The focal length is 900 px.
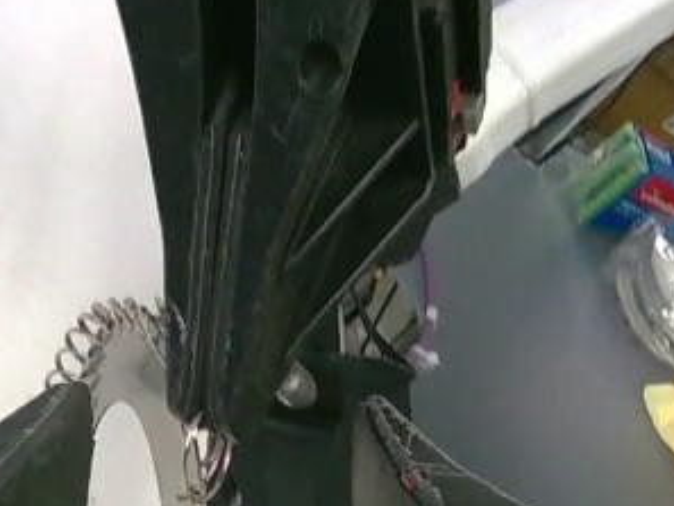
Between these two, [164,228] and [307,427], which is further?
[307,427]

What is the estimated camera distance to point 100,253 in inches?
19.00

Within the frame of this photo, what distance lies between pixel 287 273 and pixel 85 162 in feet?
1.21

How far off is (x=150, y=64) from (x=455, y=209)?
0.55 metres

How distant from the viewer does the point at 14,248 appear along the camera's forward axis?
452mm

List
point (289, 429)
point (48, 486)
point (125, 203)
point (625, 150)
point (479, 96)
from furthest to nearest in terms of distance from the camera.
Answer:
point (625, 150) → point (125, 203) → point (289, 429) → point (479, 96) → point (48, 486)

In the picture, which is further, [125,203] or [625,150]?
[625,150]

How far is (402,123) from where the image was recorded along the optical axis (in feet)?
0.63

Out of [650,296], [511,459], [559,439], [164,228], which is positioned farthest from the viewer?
[650,296]

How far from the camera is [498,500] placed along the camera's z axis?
9.8 centimetres

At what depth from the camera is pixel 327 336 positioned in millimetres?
530

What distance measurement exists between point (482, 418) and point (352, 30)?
0.45 meters

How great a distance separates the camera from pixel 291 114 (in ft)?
0.53

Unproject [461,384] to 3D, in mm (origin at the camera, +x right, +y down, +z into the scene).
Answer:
(80, 86, 584)

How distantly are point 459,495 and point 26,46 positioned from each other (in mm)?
520

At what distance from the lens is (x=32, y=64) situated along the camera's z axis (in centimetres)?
54.2

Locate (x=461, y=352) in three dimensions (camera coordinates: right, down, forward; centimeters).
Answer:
(8.2, 6.7, 60.4)

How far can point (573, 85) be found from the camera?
1.438 feet

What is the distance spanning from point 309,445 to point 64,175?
0.675ft

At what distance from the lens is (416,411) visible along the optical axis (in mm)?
547

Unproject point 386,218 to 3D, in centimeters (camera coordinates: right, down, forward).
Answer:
(1.1, -0.7, 19.9)

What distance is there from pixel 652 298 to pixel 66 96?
1.509 ft

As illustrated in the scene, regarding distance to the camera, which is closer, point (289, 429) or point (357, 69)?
point (357, 69)
